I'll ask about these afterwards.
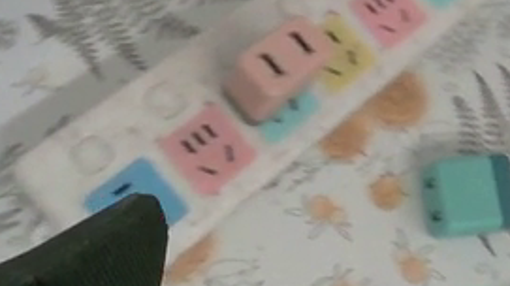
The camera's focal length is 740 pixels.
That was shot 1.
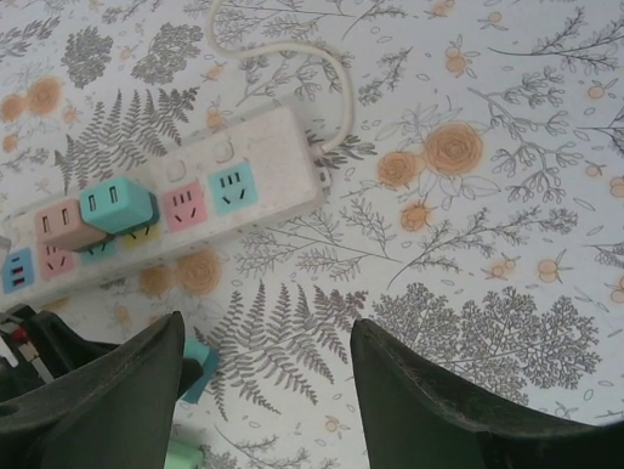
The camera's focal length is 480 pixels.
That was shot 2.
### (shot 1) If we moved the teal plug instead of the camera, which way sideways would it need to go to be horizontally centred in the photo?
Left.

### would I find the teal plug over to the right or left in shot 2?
Left.

